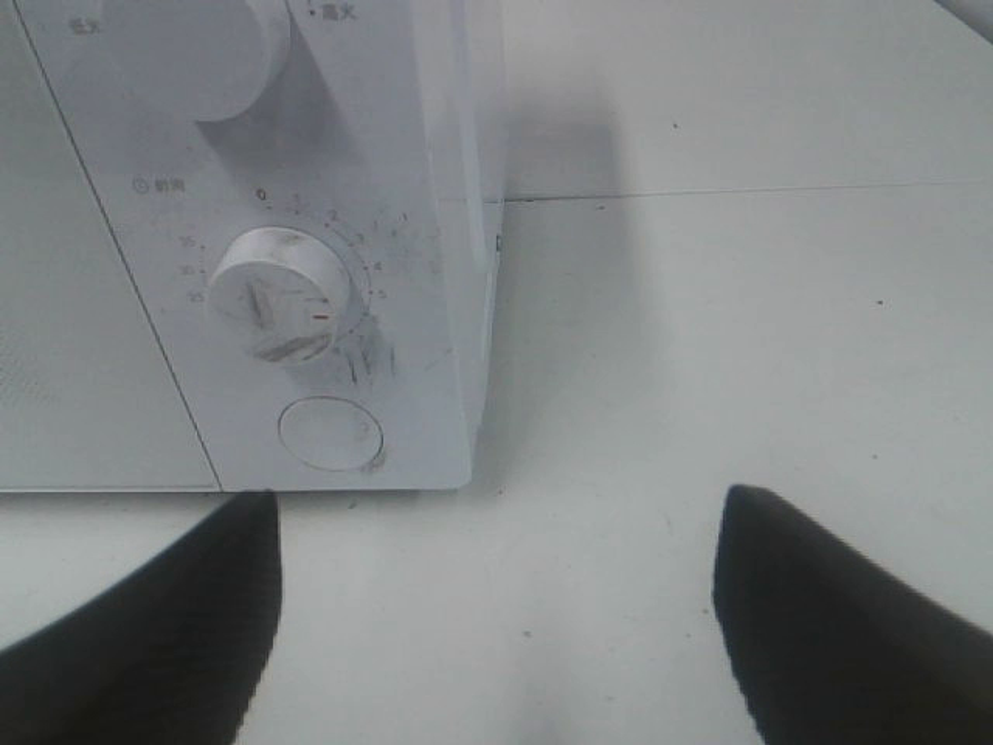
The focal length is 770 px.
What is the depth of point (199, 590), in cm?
9.0
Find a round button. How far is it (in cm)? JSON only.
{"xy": [329, 433], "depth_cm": 26.5}
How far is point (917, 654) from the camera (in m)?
0.074
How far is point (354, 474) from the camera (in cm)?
27.7
